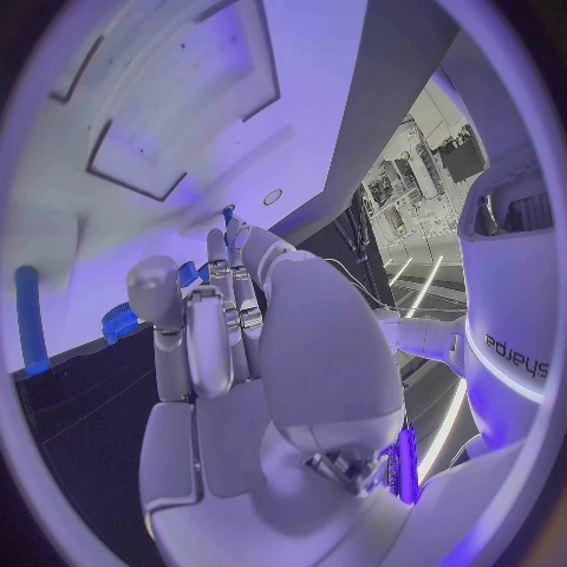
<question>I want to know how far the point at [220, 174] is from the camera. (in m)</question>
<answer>0.093 metres</answer>
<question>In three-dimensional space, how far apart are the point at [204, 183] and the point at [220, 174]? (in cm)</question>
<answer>1.1 centimetres</answer>
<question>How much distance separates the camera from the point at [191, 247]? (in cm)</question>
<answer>14.8 centimetres</answer>
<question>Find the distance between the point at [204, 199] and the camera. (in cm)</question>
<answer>10.4 centimetres</answer>
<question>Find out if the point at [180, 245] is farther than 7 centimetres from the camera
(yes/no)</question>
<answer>Yes</answer>
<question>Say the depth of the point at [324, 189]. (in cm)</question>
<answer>24.8 centimetres</answer>
